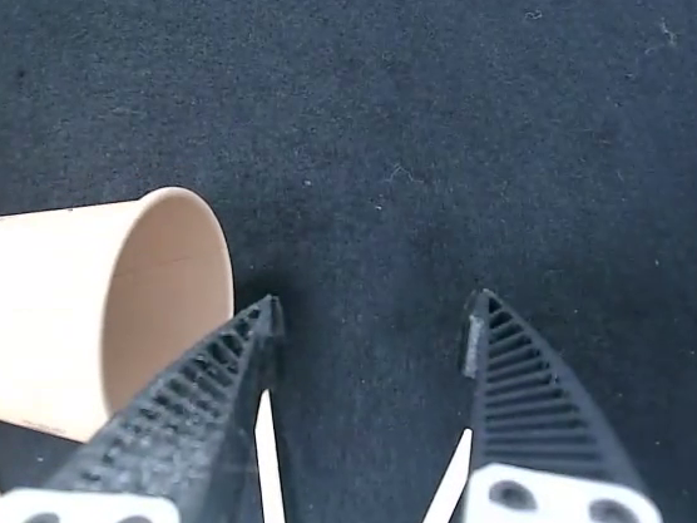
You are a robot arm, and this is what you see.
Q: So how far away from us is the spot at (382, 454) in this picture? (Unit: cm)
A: about 17.6 centimeters
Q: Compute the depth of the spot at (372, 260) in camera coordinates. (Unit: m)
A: about 0.192 meters
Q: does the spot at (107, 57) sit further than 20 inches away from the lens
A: no
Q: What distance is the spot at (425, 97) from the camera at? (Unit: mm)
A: about 207 millimeters
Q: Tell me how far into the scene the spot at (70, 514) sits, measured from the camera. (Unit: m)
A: about 0.074 meters
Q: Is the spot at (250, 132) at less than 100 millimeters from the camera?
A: no
